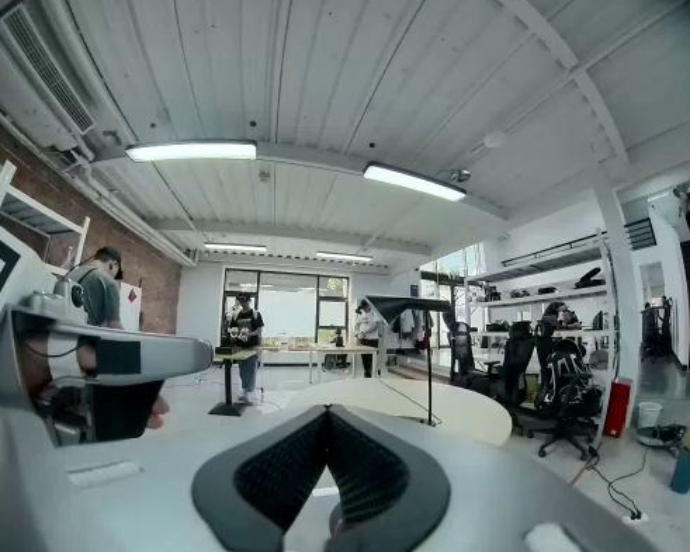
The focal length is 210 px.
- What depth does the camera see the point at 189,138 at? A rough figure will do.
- 1.4 metres.
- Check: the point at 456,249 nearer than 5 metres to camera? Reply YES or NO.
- YES.
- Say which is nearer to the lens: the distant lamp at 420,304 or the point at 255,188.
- The distant lamp at 420,304.
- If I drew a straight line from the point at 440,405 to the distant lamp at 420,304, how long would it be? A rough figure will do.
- 0.4 metres.
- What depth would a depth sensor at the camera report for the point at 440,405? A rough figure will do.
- 0.7 metres.
